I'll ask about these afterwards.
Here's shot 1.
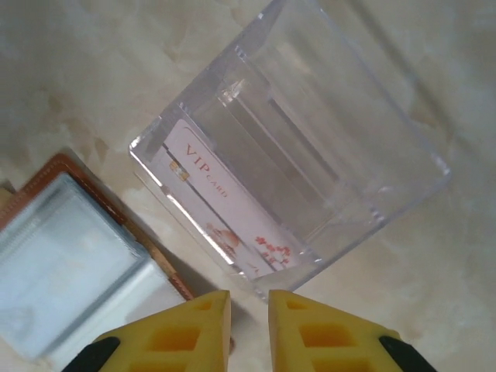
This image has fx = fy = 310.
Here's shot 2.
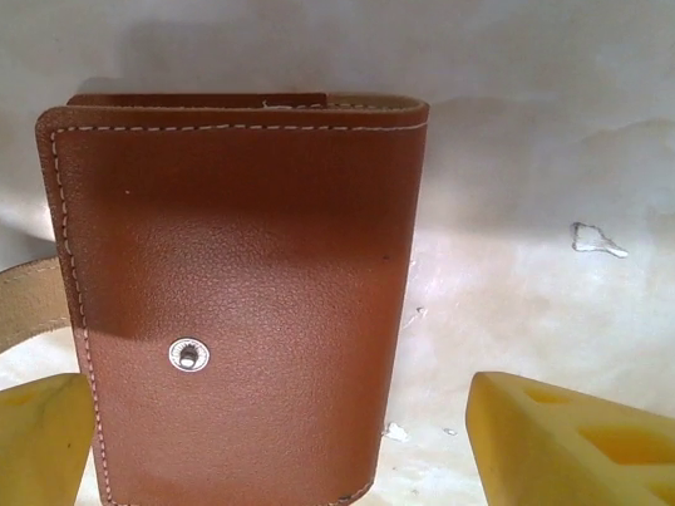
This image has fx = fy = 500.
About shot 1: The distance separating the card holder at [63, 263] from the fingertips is fourteen centimetres.
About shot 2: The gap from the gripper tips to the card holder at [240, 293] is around two centimetres.
